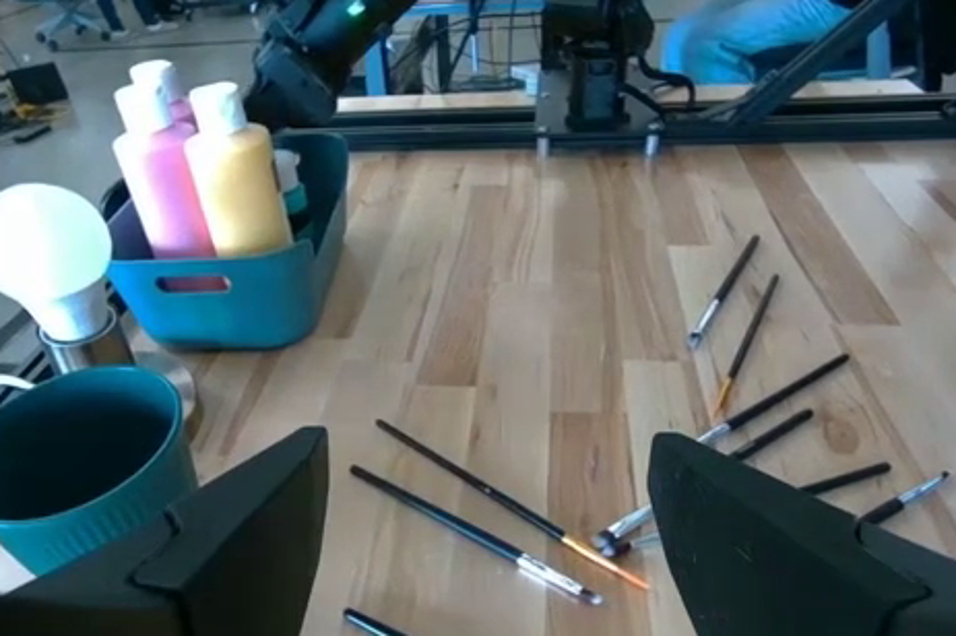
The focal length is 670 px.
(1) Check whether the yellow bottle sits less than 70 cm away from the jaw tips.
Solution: Yes.
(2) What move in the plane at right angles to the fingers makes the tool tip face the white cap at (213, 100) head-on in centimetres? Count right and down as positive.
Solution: -13.5, -6.3
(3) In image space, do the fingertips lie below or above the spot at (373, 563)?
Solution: Above.
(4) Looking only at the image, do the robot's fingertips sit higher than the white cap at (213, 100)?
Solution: No.
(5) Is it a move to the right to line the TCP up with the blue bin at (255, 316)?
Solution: No.
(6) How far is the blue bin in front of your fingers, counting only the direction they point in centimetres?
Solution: 31.3
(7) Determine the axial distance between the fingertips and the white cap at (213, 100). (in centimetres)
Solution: 30.0
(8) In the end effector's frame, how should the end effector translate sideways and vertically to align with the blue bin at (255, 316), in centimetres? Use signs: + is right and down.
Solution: -12.7, 6.7
